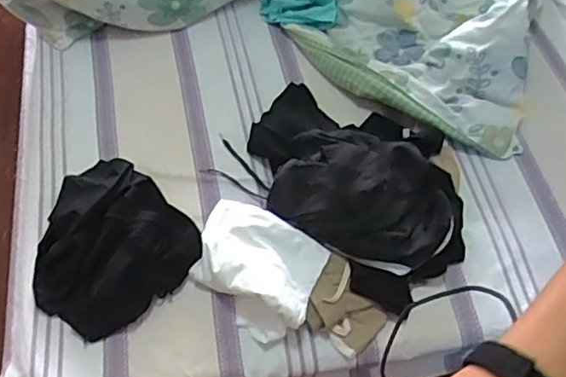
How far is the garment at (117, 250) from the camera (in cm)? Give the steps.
Endpoints: (40, 310), (161, 192)
Physical size ≈ 33.0 cm
Size in pixels = √((161 − 40)² + (310 − 192)²) = 169 px
Focal length ≈ 580 px
Distance = focal length × physical size ÷ size in pixels = 580 × 33.0 ÷ 169 = 113.3 cm
